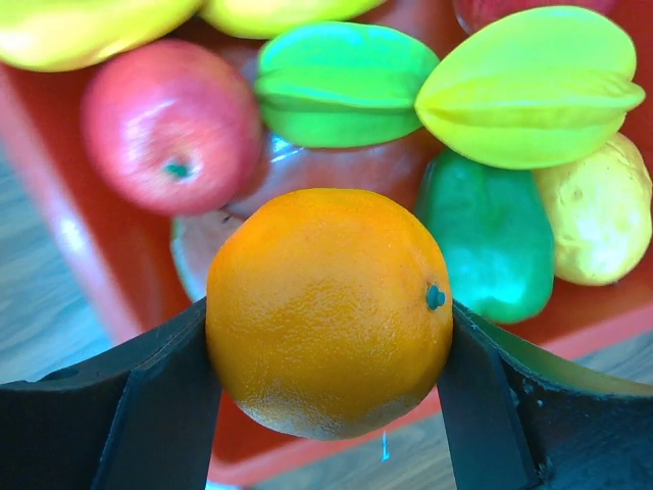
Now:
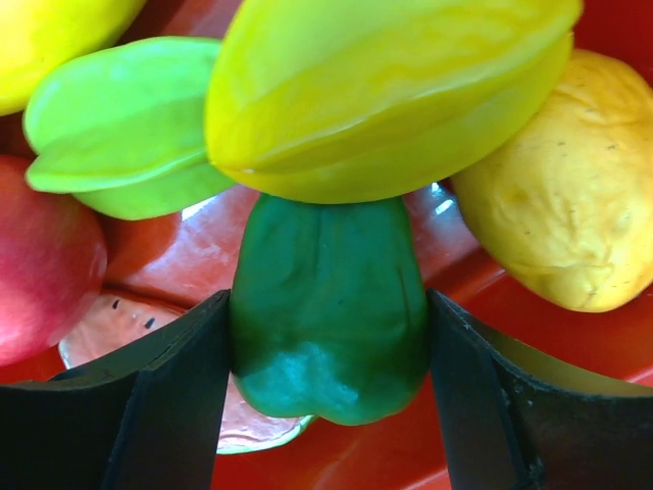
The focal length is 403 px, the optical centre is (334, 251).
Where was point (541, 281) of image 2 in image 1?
[572, 254]
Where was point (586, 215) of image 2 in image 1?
[612, 213]
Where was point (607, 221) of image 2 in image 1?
[621, 219]
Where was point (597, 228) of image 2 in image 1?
[615, 222]
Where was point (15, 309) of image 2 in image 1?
[228, 163]
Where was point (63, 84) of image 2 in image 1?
[318, 30]
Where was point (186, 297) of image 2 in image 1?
hidden
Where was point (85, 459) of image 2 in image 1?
on the gripper
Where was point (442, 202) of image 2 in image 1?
hidden
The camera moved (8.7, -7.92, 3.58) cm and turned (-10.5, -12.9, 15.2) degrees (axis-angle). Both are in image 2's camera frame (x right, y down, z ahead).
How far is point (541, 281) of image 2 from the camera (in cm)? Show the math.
Same point in image 1: (572, 254)
Lens distortion: small
With the camera's turn undone = (572, 254) rotated by (10.5, 12.9, -15.2) degrees = (706, 82)
Shift in y = 82 - 281 = -199 px
Pixels from centre = 82 - 251 = -169 px
Depth = (focal length × move down - pixels from centre × move ahead) / shift = (403 × (-7.92) - (-169) × 3.58) / (-199) = (-3191.76 - (-605.02)) / (-199) = -2586.74 / (-199) = 13.0 cm
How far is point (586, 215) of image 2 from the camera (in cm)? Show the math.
Same point in image 1: (612, 213)
Lens distortion: small
With the camera's turn undone = (612, 213) rotated by (10.5, 12.9, -15.2) degrees = (758, 11)
Shift in y = 11 - 215 = -204 px
Pixels from centre = 11 - 251 = -240 px
Depth = (focal length × move down - pixels from centre × move ahead) / shift = (403 × (-7.92) - (-240) × 3.58) / (-204) = (-3191.76 - (-859.2)) / (-204) = -2332.56 / (-204) = 11.4 cm
